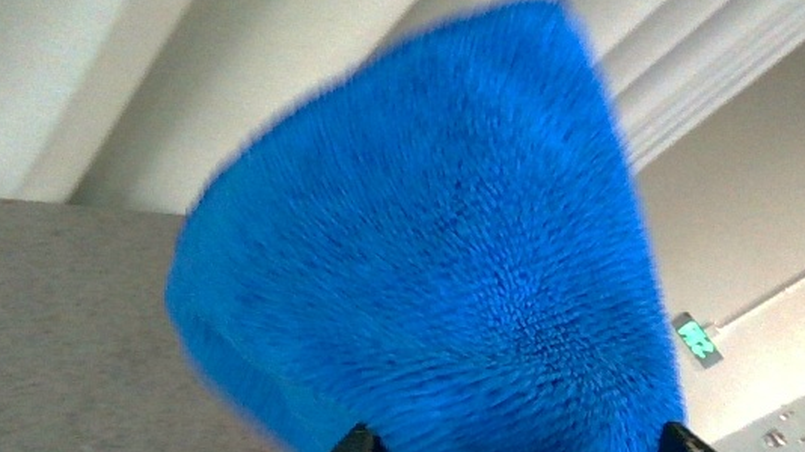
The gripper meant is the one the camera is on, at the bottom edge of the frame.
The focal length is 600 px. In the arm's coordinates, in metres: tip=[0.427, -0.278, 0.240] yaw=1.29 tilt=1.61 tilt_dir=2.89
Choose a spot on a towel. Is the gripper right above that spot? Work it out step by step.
Towel: at (416, 262)
Going straight down, the gripper lands at: (510, 444)
Error right in the image ≈ -0.027 m
Error up in the image ≈ 0.025 m
Image right, in the arm's axes = (cos(yaw), sin(yaw)) = (cos(1.29), sin(1.29)) = (0.277, 0.961)
Image up, in the arm's axes = (-sin(yaw), cos(yaw)) = (-0.961, 0.277)
Move = error right × image right + error up × image up = -0.027 × (0.277, 0.961) + 0.025 × (-0.961, 0.277) = (-0.032, -0.019) m
Goal = tip + move = (0.427, -0.278) + (-0.032, -0.019) = (0.395, -0.297) m
Distance to move = √((-0.032)² + (-0.019)²) = 0.037 m
Lined up (within 0.02 m)? 0.037 ≥ 0.02, so no
